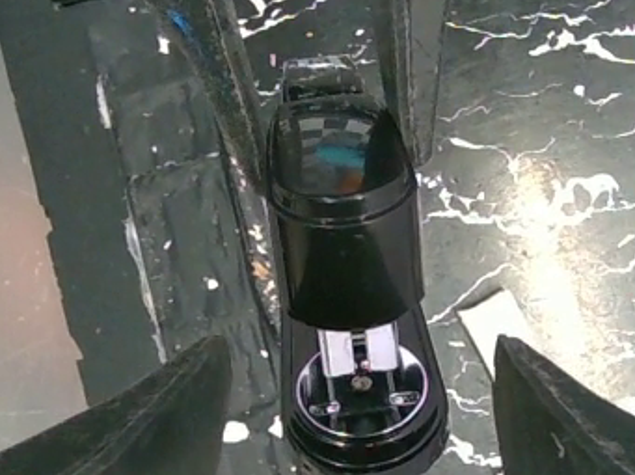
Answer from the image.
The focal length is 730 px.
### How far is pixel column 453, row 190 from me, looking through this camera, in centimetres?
42.7

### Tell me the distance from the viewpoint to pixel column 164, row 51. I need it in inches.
18.0

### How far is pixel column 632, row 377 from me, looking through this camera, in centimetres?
41.0

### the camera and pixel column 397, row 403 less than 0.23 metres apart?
Yes.

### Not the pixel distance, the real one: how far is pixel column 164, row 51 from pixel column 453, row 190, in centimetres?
19.7

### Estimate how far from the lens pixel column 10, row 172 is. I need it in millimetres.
470

